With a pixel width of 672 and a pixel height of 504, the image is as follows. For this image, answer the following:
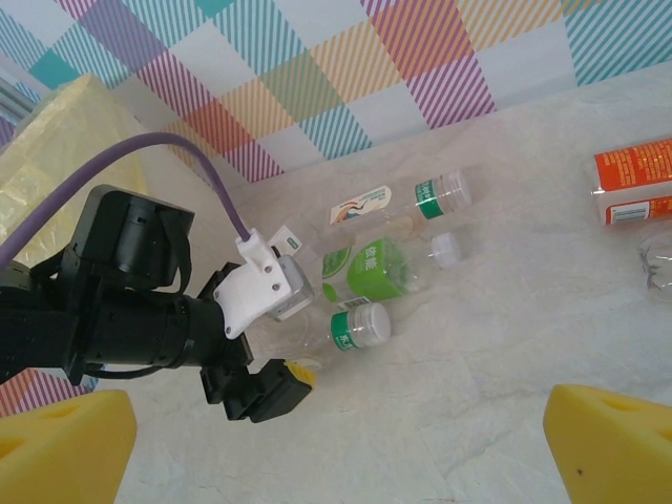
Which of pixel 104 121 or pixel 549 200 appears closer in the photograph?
pixel 549 200

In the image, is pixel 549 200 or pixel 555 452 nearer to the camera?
pixel 555 452

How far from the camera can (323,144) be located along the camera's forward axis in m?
0.633

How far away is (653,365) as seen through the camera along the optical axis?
0.284 m

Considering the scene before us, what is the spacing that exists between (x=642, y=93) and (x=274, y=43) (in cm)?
40.2

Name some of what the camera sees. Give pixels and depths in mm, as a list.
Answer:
- orange-label bottle (635, 179): 299 mm

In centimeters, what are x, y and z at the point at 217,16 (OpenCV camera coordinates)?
(-13.6, -28.4, 49.0)

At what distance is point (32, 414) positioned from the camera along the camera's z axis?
0.258 ft

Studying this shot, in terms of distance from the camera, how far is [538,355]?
330mm

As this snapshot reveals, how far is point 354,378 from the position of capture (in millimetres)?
415

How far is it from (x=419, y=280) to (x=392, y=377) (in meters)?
0.104

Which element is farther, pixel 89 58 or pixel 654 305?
pixel 89 58

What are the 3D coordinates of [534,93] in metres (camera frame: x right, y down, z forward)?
(0.239, -0.187, 0.479)

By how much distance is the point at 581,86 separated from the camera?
1.500 ft

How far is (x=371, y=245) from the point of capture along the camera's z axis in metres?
0.419

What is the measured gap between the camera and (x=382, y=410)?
38.0 cm

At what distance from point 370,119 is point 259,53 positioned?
16.7cm

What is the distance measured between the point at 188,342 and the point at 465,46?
41.6 cm
